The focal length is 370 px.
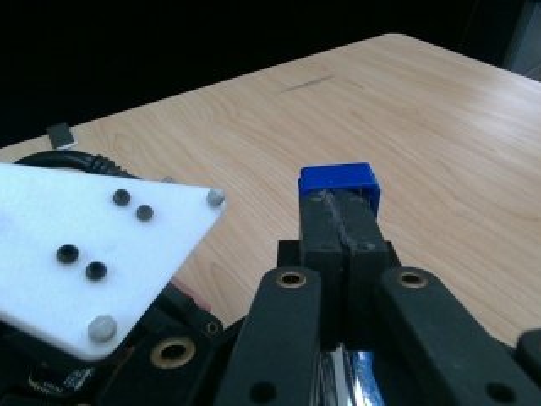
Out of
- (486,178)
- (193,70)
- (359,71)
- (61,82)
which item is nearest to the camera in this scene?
(486,178)

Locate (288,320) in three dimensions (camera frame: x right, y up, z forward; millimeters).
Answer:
(3, -19, 60)

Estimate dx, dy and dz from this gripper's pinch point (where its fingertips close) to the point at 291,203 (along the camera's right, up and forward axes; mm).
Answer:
(0, 6, 191)

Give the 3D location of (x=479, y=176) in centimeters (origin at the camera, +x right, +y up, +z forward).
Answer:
(18.6, 2.3, 31.2)

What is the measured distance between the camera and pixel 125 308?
0.086 m

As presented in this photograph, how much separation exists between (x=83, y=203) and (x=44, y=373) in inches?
2.28

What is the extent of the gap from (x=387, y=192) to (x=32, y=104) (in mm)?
719

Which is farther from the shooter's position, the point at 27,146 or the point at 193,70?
the point at 193,70

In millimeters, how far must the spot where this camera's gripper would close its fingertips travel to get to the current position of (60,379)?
94

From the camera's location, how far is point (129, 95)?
814 mm

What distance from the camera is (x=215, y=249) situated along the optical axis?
0.271 metres

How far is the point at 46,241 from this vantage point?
0.085 metres

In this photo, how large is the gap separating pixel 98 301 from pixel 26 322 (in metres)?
0.013

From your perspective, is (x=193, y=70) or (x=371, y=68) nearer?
(x=371, y=68)

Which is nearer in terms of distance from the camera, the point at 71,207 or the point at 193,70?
the point at 71,207

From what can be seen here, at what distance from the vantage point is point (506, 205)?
28.3cm

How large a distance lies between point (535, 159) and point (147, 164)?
0.364m

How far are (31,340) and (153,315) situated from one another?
0.050m

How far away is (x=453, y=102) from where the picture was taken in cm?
41.2

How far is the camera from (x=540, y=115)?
1.243ft

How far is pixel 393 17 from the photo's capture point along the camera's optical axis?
3.655ft

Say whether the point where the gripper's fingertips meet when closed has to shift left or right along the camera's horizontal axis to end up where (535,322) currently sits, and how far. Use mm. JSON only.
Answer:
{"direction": "right", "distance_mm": 143}

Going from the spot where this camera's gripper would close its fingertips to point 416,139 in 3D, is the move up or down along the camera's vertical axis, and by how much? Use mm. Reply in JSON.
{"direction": "up", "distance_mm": 71}

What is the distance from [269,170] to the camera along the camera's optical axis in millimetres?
337

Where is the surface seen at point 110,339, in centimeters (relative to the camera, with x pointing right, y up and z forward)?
(-3.4, -2.9, 8.0)

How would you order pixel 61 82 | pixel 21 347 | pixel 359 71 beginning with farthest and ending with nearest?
pixel 61 82, pixel 359 71, pixel 21 347

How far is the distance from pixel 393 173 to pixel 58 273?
11.37 inches
